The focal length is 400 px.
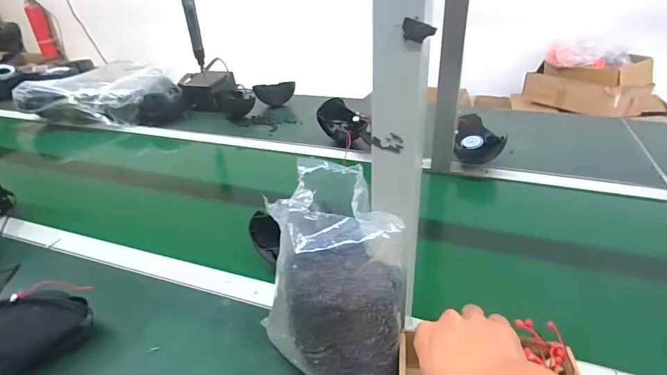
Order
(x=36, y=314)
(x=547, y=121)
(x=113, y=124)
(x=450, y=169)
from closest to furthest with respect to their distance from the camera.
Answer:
1. (x=36, y=314)
2. (x=450, y=169)
3. (x=547, y=121)
4. (x=113, y=124)

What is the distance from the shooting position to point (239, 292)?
0.55 m

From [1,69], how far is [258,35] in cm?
92.7

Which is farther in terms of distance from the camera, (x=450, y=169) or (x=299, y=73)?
(x=299, y=73)

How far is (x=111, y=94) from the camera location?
1099mm

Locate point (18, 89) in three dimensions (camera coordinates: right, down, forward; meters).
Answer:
(-0.895, -0.279, 1.127)

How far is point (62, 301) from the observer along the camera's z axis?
48.6 centimetres

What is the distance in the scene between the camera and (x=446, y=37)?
0.70 meters

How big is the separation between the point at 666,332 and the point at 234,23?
60.33 inches

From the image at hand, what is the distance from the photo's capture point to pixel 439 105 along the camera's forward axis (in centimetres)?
76.2

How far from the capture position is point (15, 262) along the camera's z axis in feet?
2.03

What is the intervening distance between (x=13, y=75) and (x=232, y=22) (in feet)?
2.74

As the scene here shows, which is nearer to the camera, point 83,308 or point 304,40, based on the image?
point 83,308

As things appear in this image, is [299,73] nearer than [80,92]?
No

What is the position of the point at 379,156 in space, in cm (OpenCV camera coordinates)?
(4.2, -2.8, 35.7)

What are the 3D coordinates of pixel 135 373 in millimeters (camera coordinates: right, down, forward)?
(-223, 209, 447)

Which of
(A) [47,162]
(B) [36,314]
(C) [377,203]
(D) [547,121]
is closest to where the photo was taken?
(C) [377,203]

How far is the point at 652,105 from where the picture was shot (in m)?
1.93

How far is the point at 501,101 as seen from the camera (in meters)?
2.12

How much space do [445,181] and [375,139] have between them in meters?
0.52

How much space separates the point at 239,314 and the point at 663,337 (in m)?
0.87

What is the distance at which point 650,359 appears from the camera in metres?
0.85

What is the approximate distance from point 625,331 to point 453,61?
2.309ft
